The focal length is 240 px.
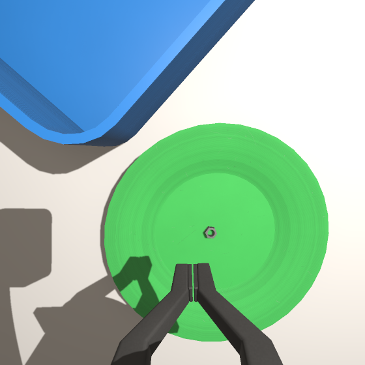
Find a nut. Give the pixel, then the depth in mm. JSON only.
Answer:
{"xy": [212, 235], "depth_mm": 226}

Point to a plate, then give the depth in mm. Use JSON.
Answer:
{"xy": [243, 211], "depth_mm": 228}

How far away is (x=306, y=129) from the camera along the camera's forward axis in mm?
226

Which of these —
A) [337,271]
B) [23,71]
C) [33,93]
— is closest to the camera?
[33,93]

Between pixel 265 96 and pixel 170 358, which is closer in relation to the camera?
pixel 265 96

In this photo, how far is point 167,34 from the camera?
8.04 inches

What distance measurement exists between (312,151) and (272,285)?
0.436 feet

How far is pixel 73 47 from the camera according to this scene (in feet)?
0.658

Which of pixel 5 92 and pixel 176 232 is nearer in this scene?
pixel 5 92

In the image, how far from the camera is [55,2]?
195 mm

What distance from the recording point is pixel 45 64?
20.1 cm

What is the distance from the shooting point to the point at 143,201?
0.214 m

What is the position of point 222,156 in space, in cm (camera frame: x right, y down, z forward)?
(3.5, -2.3, 21.4)

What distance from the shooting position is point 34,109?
0.479ft

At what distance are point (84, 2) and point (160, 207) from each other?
180mm

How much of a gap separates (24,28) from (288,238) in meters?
0.289

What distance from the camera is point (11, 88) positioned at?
148 mm

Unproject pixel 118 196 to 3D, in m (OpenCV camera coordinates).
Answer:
(-0.054, 0.012, 0.203)

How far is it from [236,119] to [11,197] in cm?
21.2
